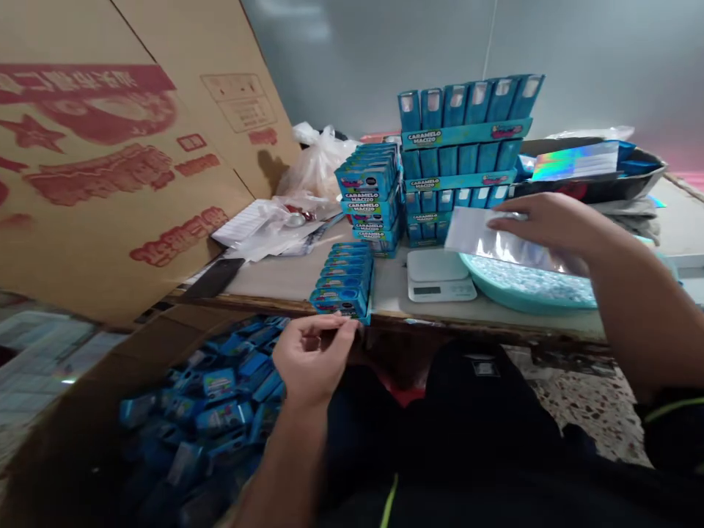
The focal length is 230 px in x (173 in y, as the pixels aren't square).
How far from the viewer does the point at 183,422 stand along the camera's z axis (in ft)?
2.27

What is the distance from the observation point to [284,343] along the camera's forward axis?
10.07 inches

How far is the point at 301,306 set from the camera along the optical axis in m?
0.52

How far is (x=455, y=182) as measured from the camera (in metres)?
0.44

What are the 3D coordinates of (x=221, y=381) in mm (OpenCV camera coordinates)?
(-374, 455, 754)

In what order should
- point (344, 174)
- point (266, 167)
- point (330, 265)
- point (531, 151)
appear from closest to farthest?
point (344, 174)
point (330, 265)
point (531, 151)
point (266, 167)

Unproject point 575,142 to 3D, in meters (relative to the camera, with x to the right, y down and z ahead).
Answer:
(0.675, -0.488, 0.608)

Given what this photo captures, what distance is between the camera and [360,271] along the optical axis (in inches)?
16.98

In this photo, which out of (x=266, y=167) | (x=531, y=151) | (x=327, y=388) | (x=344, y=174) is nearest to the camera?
(x=327, y=388)

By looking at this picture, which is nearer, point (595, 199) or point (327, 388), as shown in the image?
point (327, 388)

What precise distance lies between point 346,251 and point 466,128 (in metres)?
0.36

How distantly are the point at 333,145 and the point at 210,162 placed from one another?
14.69 inches

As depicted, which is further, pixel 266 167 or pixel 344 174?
pixel 266 167

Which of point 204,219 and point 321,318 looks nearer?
point 321,318

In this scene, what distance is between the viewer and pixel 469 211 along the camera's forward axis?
0.30 meters

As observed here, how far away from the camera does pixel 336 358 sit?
0.25 metres

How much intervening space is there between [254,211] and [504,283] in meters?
0.75

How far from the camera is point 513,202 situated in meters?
0.25

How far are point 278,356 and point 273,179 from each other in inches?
33.45

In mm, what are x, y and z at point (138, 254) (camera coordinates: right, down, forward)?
(-457, -29, 581)

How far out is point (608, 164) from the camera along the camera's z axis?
1.555ft

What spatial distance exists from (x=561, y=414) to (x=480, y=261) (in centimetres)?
95.8

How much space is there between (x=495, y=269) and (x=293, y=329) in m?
0.36
